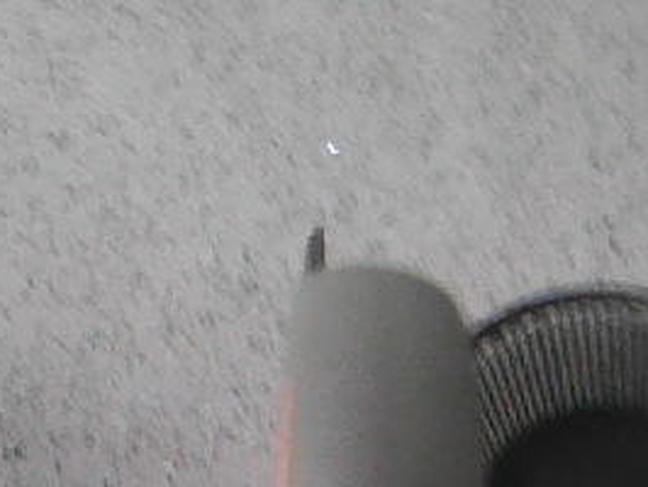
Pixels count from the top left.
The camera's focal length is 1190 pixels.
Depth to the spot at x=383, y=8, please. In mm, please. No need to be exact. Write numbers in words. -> four hundred sixty-six millimetres
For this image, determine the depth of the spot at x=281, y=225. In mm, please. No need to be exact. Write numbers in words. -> four hundred thirty-seven millimetres
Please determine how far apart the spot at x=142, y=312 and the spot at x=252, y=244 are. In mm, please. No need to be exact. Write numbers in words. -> forty-seven millimetres
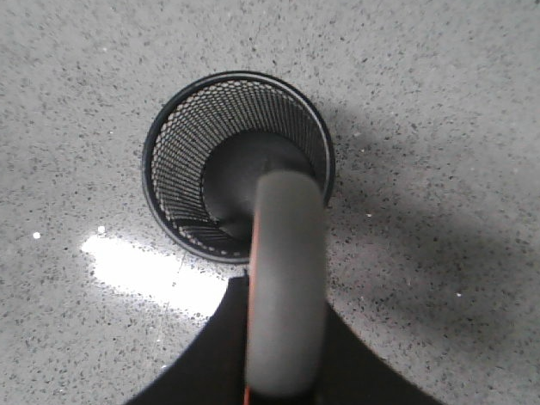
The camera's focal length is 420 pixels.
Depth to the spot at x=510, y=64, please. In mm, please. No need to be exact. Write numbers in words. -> two hundred eighty-three millimetres
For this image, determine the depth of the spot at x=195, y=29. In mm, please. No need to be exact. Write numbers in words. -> three hundred four millimetres
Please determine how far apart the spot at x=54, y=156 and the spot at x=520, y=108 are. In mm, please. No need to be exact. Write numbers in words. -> three hundred twenty-two millimetres
